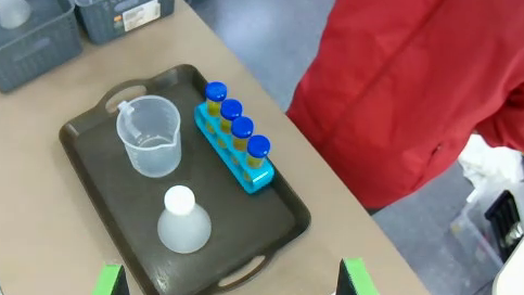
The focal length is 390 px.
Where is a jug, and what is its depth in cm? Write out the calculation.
Pixel: (149, 136)
Edge pixels: (147, 94), (150, 177)
Size in the image = sqrt((150 - 147)^2 + (177 - 94)^2) = 83 px
True size: about 13.7 cm
Distance = focal length * true size / size in the image = 390 * 13.7 / 83 = 64.4 cm
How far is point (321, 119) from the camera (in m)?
0.726
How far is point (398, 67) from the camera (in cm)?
53.3
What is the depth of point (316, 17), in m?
2.146
